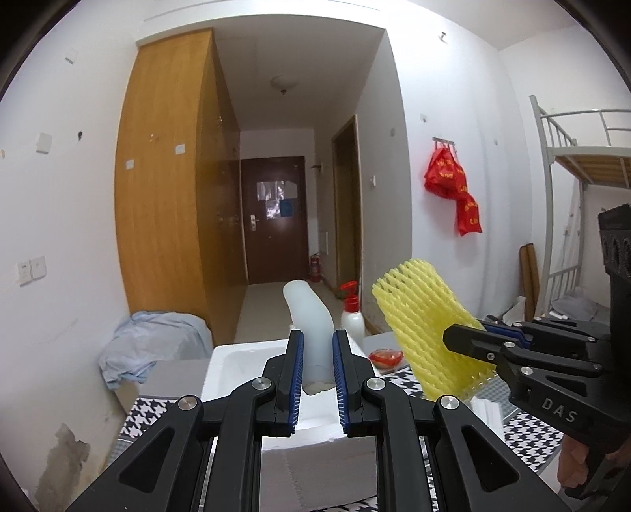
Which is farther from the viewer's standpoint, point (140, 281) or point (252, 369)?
point (140, 281)

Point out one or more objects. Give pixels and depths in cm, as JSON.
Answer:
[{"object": "box", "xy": [236, 362], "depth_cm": 28.3}, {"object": "pale translucent foam tube", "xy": [309, 315], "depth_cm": 13.8}]

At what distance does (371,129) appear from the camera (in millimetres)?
1709

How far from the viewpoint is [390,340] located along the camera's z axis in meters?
0.589

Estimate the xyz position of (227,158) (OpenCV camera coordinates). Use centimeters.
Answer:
(-96.1, -123.9, 225.7)

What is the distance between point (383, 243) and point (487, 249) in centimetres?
86.8

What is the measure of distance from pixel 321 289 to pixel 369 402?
3405 millimetres

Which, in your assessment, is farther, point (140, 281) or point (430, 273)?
point (140, 281)

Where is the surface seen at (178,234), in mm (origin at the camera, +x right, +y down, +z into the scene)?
(-803, -230, 1223)

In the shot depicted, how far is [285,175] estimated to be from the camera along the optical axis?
11.964 ft

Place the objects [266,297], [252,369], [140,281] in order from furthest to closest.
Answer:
[266,297], [140,281], [252,369]

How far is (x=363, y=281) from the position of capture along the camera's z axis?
7.434ft

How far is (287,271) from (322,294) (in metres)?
0.944

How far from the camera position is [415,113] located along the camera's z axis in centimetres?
123.2

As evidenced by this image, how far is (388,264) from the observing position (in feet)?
5.785

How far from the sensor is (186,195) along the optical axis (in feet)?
3.896

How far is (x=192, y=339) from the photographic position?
115.6 cm

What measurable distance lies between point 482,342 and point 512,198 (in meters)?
2.279
